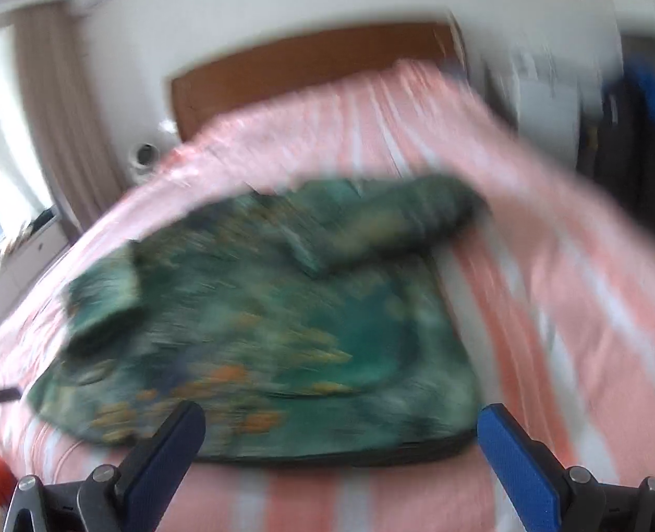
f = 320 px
How much distance separates the camera from the wooden headboard at 316,67? I need it in mm. No need to be exact.
=> I'd say 1827 mm.
I'd like to know the distance between the surface at 362,350 and the surface at 233,501. I need it in mm. No need to be exact.
=> 168 mm or so.
Work out how far the jacket at 283,327 is from the camera's viewpoint. I need it in mm. No need to be exact.
=> Maybe 302 mm.
camera to the surface at 233,501 distance pls
I need it in mm. No need to be exact.
=> Somewhere near 197 mm.
